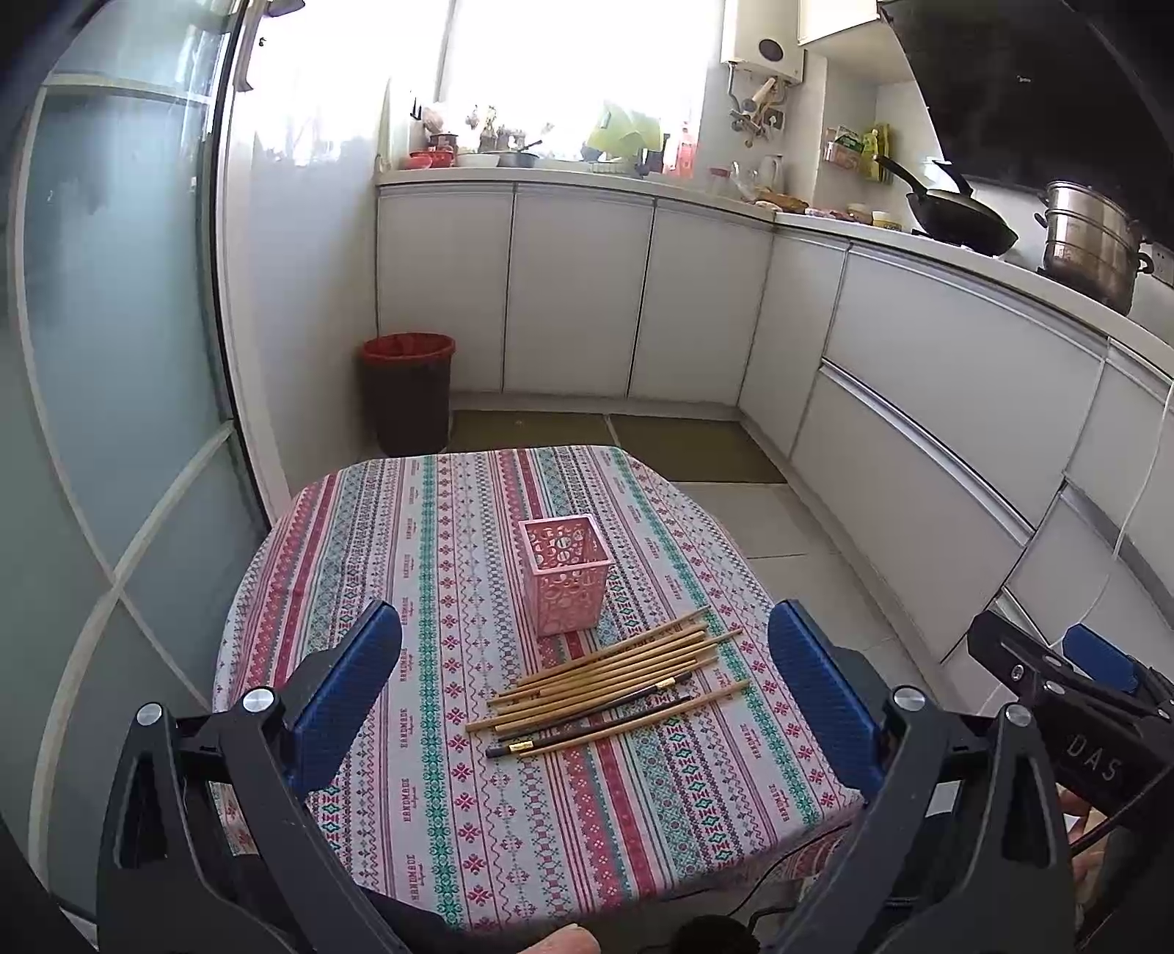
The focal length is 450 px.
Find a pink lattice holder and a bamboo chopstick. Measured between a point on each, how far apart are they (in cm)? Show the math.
Pink lattice holder: at (560, 597), depth ≈ 42.2 cm
Bamboo chopstick: at (719, 693), depth ≈ 39.7 cm
Difference in the image plane ≈ 18.4 cm
Depth difference = 42.2 - 39.7 = 2.5 cm
Straight-line distance = √(difference in the image plane² + depth difference²) = √(18.4² + 2.5²) = 18.6 cm
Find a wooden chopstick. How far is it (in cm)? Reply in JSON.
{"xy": [662, 643], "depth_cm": 44.7}
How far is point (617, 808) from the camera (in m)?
0.298
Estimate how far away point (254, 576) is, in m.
0.401
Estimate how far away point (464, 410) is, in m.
1.419
